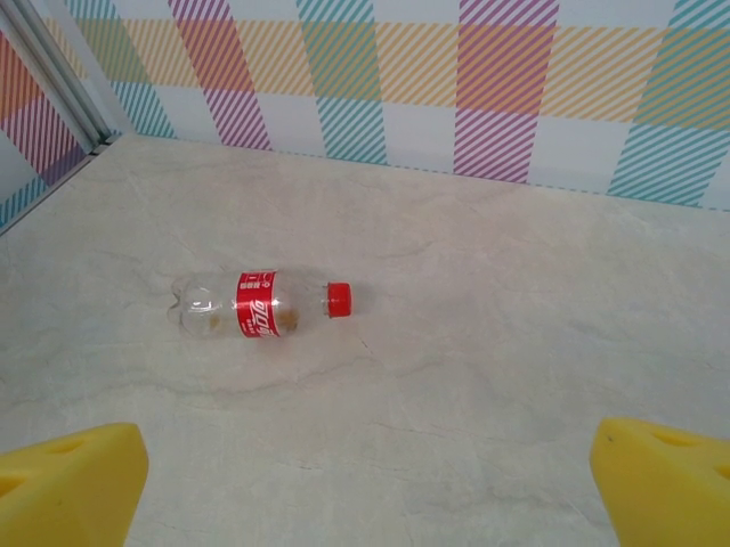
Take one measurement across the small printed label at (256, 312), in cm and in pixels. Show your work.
Physical size ≈ 5.6 cm
Endpoints: (255, 271), (258, 336)
Size in pixels = sqrt((258 - 255)^2 + (336 - 271)^2) = 65 px
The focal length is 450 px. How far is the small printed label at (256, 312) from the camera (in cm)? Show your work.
Depth = focal length * physical size / size in pixels = 450 * 5.6 / 65 = 38.8 cm
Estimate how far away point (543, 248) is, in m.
0.447
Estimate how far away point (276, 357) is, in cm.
40.4
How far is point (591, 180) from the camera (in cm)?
49.6
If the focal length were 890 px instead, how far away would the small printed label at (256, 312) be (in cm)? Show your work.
Depth = focal length * physical size / size in pixels = 890 * 5.6 / 65 = 76.7 cm
